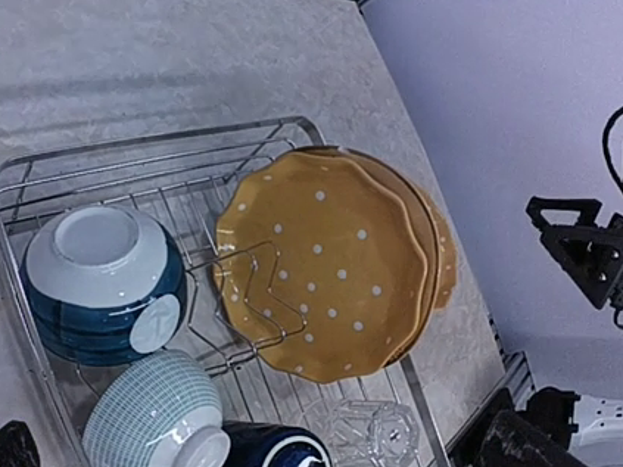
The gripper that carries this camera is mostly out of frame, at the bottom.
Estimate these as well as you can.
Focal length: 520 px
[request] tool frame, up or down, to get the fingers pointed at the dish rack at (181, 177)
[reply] It's down in the gripper's frame.
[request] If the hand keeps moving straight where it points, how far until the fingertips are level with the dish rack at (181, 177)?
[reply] 40.3 cm in the pointing direction.
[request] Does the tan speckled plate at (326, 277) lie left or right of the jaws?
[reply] right
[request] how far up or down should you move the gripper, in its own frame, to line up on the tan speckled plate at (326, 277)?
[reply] The gripper should go 16.3 cm down.
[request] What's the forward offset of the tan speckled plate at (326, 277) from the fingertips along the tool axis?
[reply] 29.0 cm forward.
